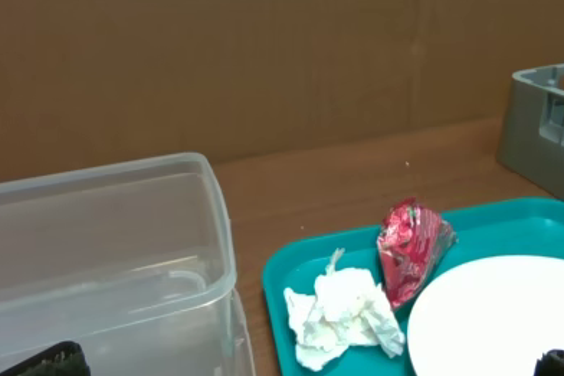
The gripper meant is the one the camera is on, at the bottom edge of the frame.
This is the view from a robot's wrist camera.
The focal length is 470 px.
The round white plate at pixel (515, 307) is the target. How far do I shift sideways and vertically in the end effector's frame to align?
Right 14.5 cm; down 14.1 cm
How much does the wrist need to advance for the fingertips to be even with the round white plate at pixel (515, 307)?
19.7 cm
